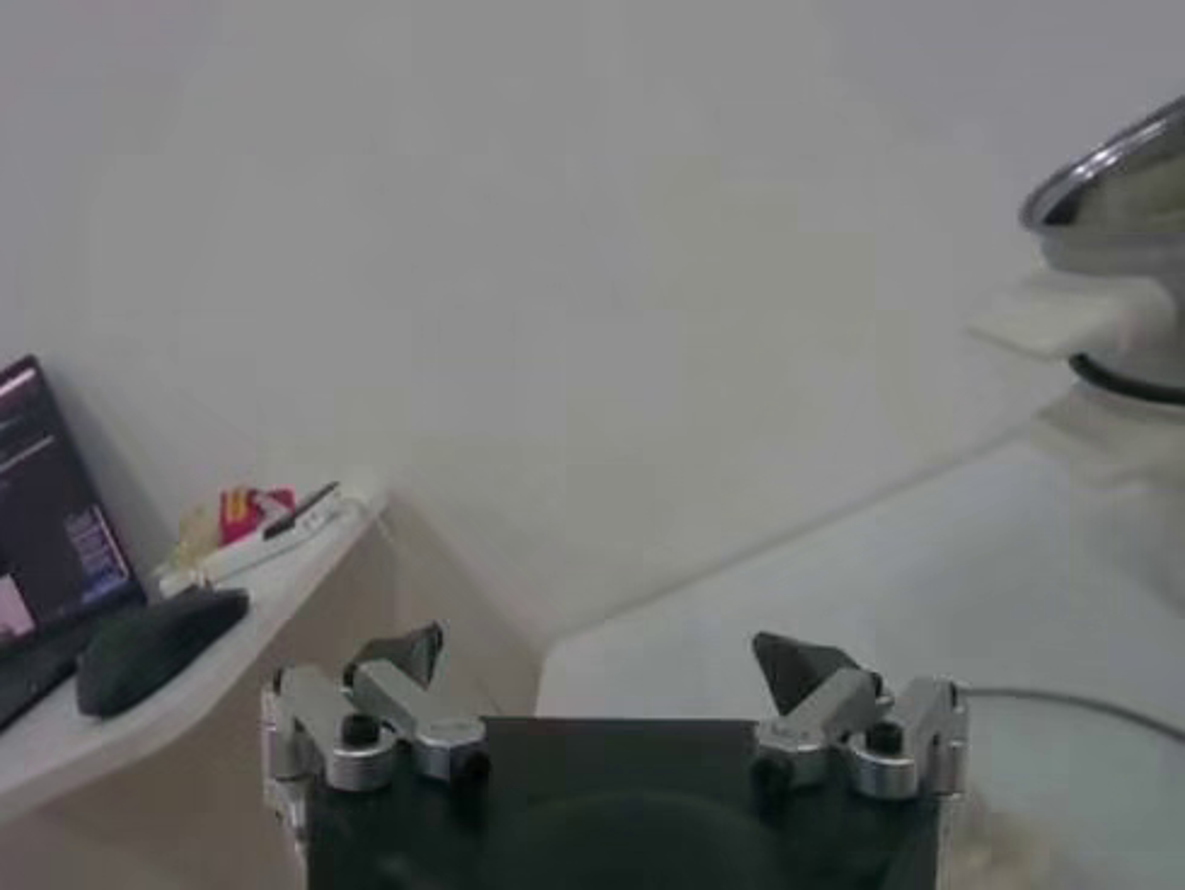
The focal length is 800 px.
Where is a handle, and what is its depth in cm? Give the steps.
Location: (1067, 313)
Opposite edges: (980, 315), (1176, 315)
Apparent size = 1176 - 980 = 196 px
Real size ≈ 7.7 cm
Depth = focal length * real size / apparent size = 800 * 7.7 / 196 = 31.4 cm
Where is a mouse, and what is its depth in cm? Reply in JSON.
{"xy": [143, 646], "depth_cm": 44.7}
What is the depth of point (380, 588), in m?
0.743
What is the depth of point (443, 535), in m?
0.727
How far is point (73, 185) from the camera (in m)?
0.677
